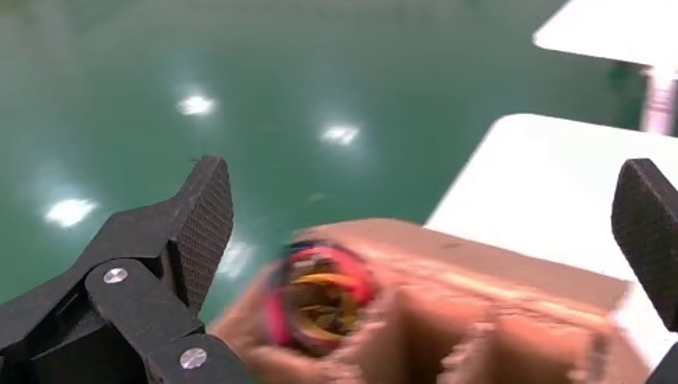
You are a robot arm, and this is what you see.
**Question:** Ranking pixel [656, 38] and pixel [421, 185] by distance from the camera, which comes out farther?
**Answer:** Pixel [421, 185].

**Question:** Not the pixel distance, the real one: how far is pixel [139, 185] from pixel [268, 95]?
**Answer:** 0.67 meters.

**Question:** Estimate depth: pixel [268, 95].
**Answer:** 2.63 meters.

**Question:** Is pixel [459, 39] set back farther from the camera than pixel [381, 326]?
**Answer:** Yes.

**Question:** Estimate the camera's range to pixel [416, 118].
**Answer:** 2.37 meters.

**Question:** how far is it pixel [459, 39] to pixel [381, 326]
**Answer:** 2.62 meters.

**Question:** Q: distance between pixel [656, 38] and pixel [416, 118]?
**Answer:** 1.17 meters.

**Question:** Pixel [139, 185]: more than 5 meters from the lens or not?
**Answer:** No.

